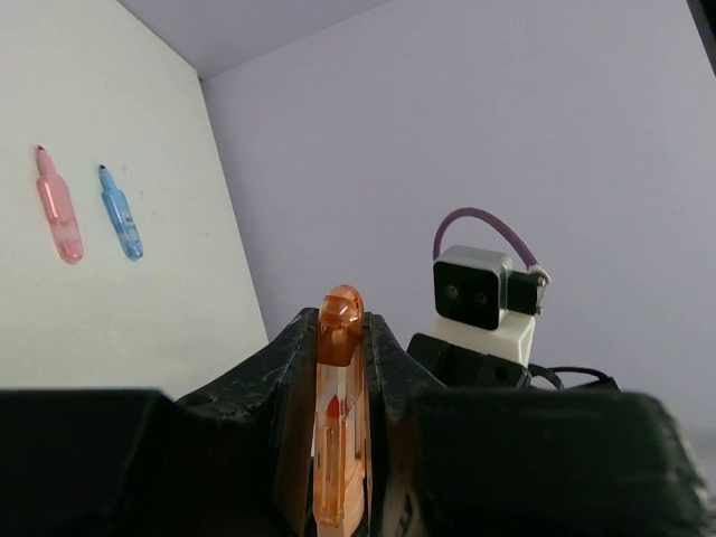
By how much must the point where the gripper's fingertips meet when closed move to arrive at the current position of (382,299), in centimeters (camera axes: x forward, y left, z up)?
(65.5, -5.0, -3.2)

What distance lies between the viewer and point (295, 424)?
8.5 cm

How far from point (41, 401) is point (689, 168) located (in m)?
0.89

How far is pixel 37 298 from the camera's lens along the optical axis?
376 mm

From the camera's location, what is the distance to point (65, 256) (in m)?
0.41

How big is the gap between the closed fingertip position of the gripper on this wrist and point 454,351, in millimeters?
114

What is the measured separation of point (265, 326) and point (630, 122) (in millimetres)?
733

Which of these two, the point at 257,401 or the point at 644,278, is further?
the point at 644,278

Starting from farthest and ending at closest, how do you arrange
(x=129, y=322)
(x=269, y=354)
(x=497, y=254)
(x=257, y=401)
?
1. (x=129, y=322)
2. (x=497, y=254)
3. (x=269, y=354)
4. (x=257, y=401)

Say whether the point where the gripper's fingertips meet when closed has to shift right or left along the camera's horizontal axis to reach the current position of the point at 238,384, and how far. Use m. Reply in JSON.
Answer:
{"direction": "left", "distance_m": 0.017}

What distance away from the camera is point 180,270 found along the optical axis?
0.60 metres

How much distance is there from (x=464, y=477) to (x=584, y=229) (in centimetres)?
80.1

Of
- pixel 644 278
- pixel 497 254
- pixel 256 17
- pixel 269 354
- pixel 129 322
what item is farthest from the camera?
pixel 256 17

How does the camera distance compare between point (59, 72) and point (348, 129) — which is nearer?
point (59, 72)

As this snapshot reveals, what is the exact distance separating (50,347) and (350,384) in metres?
0.35

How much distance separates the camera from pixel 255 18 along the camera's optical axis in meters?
0.79

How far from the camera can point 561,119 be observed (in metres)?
0.75

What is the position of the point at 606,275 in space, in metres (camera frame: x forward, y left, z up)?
(0.723, -0.412, -0.005)

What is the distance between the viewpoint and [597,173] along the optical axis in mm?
732

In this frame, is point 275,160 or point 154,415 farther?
point 275,160

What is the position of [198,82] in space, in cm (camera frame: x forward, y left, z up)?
(85.8, 31.3, 37.4)

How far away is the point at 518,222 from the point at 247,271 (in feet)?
1.61

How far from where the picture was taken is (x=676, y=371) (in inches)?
27.36

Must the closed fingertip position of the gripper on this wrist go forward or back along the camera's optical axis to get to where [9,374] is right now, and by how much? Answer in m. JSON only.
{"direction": "forward", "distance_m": 0.184}

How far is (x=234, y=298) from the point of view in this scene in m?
0.73

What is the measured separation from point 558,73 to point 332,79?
1.341 feet

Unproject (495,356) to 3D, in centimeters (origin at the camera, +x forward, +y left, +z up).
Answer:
(22.4, -7.0, -4.3)
